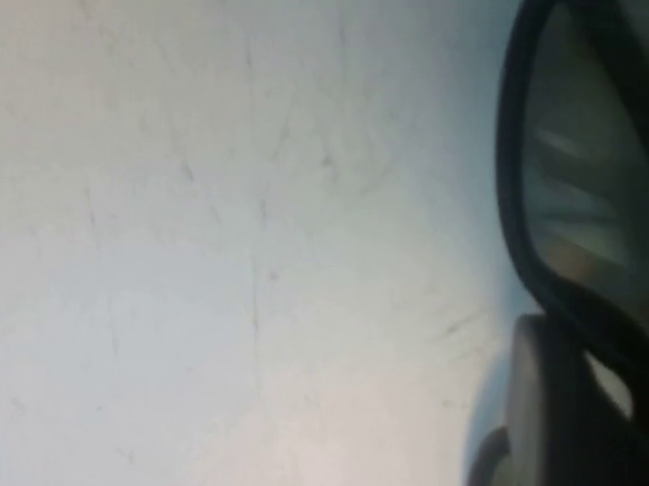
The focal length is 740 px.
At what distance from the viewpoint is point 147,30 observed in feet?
0.41

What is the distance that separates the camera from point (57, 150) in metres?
0.13

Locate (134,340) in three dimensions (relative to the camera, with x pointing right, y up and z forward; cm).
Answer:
(-3.6, -1.9, 14.4)

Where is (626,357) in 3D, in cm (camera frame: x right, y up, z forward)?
(5.3, -2.0, 13.2)

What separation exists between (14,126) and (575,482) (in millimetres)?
108

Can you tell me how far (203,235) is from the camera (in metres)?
0.14

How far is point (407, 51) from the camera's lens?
123 mm

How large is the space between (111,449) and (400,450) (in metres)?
0.06

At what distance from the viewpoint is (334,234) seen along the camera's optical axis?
0.13m

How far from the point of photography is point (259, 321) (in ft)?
0.46

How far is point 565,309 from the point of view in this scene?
0.446 ft

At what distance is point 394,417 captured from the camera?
0.482ft

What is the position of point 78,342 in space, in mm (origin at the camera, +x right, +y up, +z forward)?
(-47, -19, 145)

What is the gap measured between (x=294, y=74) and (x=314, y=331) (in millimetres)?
48

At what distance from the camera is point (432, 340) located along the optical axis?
14.1 cm

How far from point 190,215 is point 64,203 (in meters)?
0.02

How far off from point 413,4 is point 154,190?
55 millimetres
